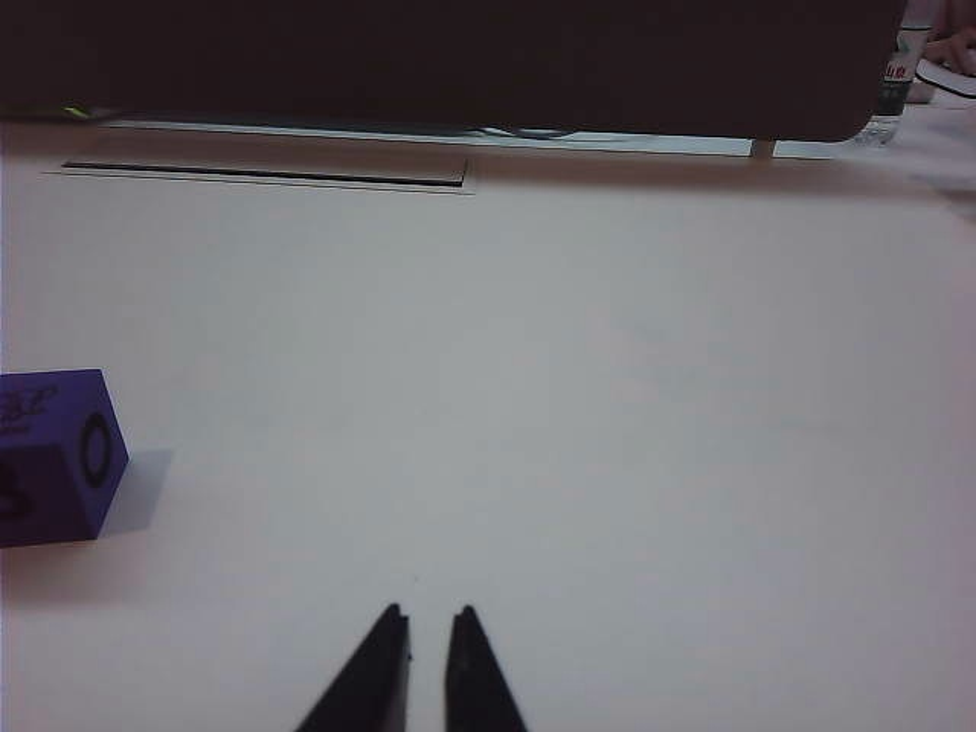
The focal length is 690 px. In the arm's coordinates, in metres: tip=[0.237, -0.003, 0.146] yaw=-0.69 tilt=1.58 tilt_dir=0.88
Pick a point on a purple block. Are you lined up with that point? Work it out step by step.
Purple block: pixel (54, 455)
Where the gripper would land if lowered vertically: below the image
Error right in the image ≈ -0.151 m
Error up in the image ≈ 0.134 m
Image right, in the arm's axes = (cos(yaw), sin(yaw)) = (cos(-0.69), sin(-0.69)) = (0.771, -0.637)
Image up, in the arm's axes = (-sin(yaw), cos(yaw)) = (0.637, 0.771)
Move = error right · image right + error up · image up = -0.151 · (0.771, -0.637) + 0.134 · (0.637, 0.771) = (-0.031, 0.200) m
Target = tip + move = (0.237, -0.003) + (-0.031, 0.200) = (0.206, 0.197) m
Length of the move = √((-0.031)² + 0.200²) = 0.202 m
Lined up (within 0.02 m)? 0.202 ≥ 0.02, so no
